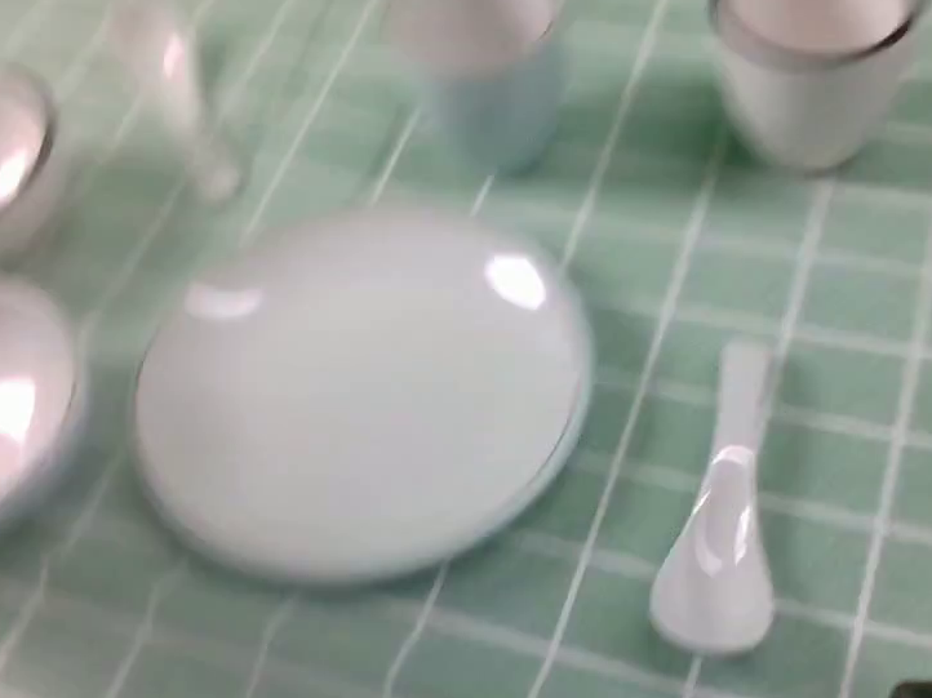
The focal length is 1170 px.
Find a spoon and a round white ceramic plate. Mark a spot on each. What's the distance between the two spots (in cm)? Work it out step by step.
Spoon: at (713, 587), depth ≈ 39.2 cm
Round white ceramic plate: at (368, 364), depth ≈ 46.7 cm
Offset across the image ≈ 15.0 cm
Depth offset = 46.7 − 39.2 = 7.5 cm
Straight-line distance = √(offset across the image² + depth offset²) = √(15.0² + 7.5²) = 16.8 cm
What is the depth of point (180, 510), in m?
0.43
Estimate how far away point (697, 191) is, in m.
0.51
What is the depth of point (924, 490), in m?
0.42
